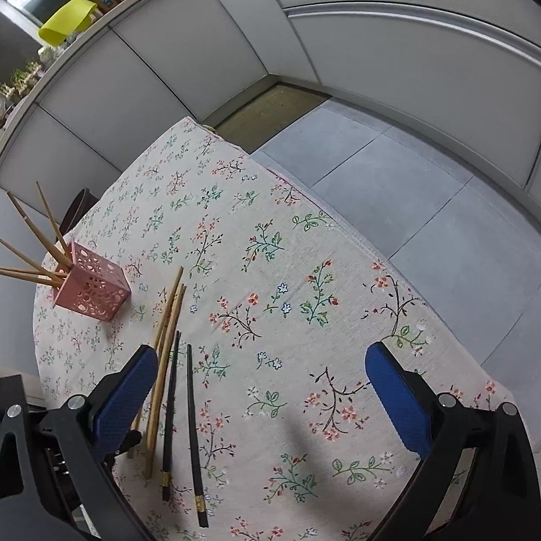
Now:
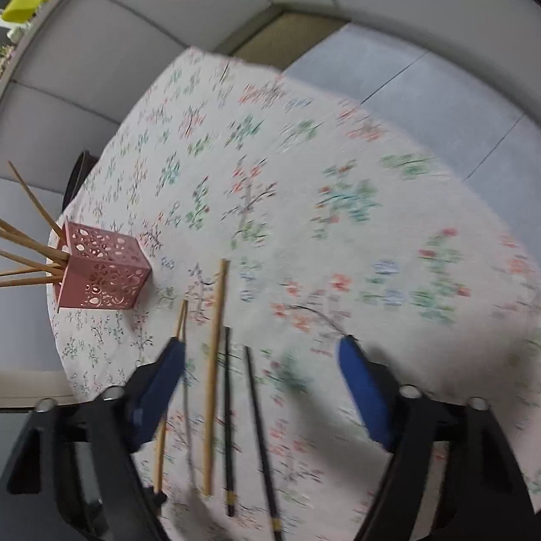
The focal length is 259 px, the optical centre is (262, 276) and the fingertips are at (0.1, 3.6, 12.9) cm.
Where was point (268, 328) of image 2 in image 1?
[205, 331]
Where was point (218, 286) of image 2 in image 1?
[176, 303]
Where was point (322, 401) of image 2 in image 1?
[236, 384]
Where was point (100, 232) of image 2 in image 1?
[96, 256]
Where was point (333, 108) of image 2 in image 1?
[270, 182]
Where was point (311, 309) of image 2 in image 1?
[233, 317]
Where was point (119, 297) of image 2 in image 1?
[102, 309]
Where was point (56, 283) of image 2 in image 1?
[55, 286]
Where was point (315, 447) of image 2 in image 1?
[231, 422]
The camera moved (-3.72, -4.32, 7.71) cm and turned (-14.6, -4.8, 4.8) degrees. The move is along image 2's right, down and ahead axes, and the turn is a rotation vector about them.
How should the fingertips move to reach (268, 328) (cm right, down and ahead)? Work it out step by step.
Match in image 1: (205, 331)
Lens distortion: small
Corrected for the turn = (205, 331) rotated by (14.6, 4.8, -4.8) degrees = (230, 267)
Parallax in y = 267 - 328 = -61 px
Pixels from centre = 267 - 276 = -9 px
Depth = (focal length * move down - pixels from centre * move ahead) / parallax = (259 * (-4.32) - (-9) * 7.71) / (-61) = (-1118.88 - (-69.39)) / (-61) = -1049.49 / (-61) = 17.2 cm
Right of the camera = (x - centre x) * depth / focal length = (268 - 262) * 17.2 / 259 = 0.4 cm
Down from the camera = (y - centre y) * depth / focal length = (328 - 276) * 17.2 / 259 = 3.5 cm
Offset = (right, down, depth) - fingertips = (0.4, 3.5, 17.2) - (0.1, 3.6, 12.9) = (0.3, -0.1, 4.3) cm
If I closed now, would that point be between the fingertips? no
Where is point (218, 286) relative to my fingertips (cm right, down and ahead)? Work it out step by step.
Match in image 1: (176, 303)
Lens distortion: small
Corrected for the turn = (176, 303) rotated by (14.6, 4.8, -4.8) degrees = (199, 243)
Parallax in y = 243 - 286 = -43 px
Pixels from centre = 243 - 276 = -33 px
Depth = (focal length * move down - pixels from centre * move ahead) / parallax = (259 * (-4.32) - (-33) * 7.71) / (-43) = (-1118.88 - (-254.43)) / (-43) = -864.45 / (-43) = 20.1 cm
Right of the camera = (x - centre x) * depth / focal length = (218 - 262) * 20.1 / 259 = -3.4 cm
Down from the camera = (y - centre y) * depth / focal length = (286 - 276) * 20.1 / 259 = 0.8 cm
Offset = (right, down, depth) - fingertips = (-3.4, 0.8, 20.1) - (0.1, 3.6, 12.9) = (-3.5, -2.8, 7.2) cm
If I closed now, would that point be between the fingertips? no
